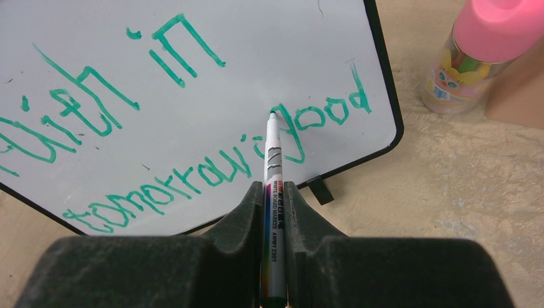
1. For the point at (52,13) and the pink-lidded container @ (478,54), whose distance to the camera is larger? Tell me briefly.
The farther one is the pink-lidded container @ (478,54).
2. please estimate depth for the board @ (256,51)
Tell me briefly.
I'd say 0.164 m.
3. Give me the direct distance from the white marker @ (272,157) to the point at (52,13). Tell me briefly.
About 0.131 m, straight-line.
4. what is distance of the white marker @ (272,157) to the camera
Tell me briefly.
The white marker @ (272,157) sits about 0.158 m away.
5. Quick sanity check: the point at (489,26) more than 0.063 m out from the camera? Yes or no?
Yes.
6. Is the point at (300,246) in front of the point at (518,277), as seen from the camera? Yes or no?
Yes.
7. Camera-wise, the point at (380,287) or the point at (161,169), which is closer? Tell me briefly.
Should be the point at (380,287).
